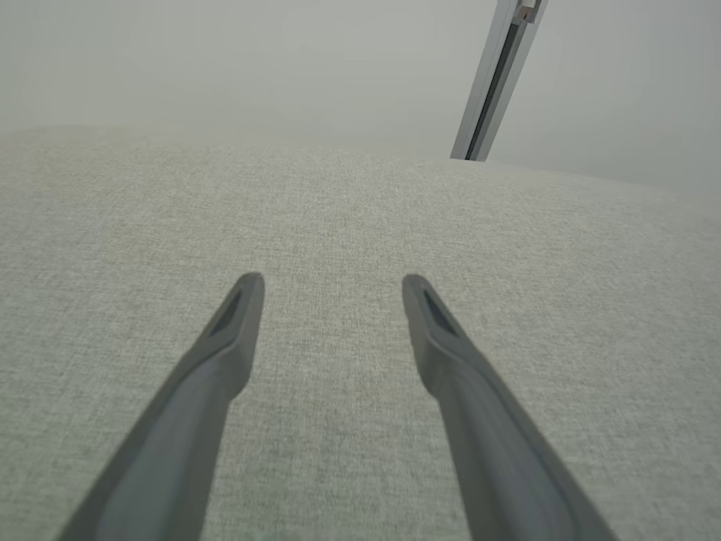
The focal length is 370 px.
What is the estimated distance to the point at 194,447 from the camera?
66 millimetres

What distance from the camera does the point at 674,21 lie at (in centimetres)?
54.2

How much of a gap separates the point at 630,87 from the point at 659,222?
1.496ft

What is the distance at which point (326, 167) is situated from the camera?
1.018 ft

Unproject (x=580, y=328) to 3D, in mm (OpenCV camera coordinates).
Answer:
(113, 30, 193)

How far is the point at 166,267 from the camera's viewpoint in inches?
7.46

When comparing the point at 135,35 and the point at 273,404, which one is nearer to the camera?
the point at 273,404

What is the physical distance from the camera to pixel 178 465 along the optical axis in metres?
0.06

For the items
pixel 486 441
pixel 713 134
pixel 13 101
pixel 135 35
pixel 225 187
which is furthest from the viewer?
pixel 713 134

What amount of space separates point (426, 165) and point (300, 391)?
25.6cm

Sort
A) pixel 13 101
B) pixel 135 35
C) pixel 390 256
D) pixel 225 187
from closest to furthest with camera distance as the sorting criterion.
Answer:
pixel 390 256, pixel 225 187, pixel 135 35, pixel 13 101

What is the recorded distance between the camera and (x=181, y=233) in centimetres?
21.3

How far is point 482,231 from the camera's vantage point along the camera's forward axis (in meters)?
0.25

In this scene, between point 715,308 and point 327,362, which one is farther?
point 715,308

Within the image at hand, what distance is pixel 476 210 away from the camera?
275 millimetres

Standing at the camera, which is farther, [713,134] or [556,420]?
[713,134]

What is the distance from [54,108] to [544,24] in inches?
32.22

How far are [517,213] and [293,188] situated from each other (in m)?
0.17

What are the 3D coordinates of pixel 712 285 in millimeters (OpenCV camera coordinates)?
(226, 10, 237)

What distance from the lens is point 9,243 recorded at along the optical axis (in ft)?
0.63

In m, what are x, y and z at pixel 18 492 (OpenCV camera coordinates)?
(-0.109, 0.071, 0.109)

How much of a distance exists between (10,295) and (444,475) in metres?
0.21

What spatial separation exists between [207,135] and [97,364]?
0.863ft
